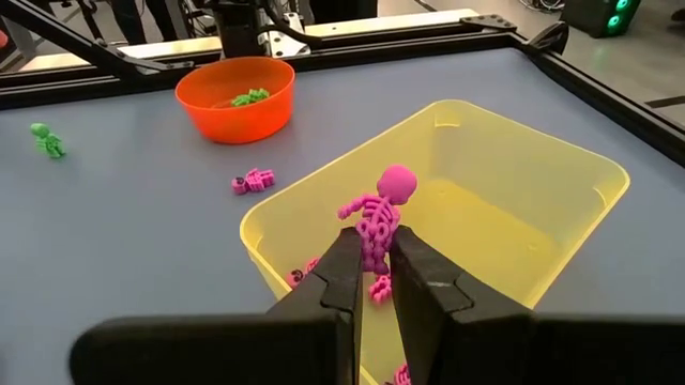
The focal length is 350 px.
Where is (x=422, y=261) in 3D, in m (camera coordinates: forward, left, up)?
(0.082, -0.019, -0.016)

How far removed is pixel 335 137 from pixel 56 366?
26.1 cm

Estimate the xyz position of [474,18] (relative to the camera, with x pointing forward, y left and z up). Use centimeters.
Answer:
(52.6, -20.1, 26.3)

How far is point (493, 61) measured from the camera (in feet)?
1.490

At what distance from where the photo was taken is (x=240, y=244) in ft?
0.819

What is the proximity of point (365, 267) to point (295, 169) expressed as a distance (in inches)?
8.57

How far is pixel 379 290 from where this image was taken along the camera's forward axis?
0.210 meters

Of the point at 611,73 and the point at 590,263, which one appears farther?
the point at 611,73

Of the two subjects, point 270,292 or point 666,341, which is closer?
point 666,341

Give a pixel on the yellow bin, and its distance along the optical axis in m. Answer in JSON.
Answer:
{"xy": [557, 203], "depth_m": 0.231}

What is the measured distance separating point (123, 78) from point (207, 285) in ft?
1.111

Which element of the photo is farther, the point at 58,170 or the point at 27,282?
the point at 58,170

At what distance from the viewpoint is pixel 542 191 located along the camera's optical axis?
23.5cm

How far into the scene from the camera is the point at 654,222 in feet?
0.804

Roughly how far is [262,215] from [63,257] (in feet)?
0.568

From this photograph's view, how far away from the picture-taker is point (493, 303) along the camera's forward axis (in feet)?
0.207

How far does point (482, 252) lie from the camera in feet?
0.764

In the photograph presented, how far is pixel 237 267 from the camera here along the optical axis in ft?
0.770
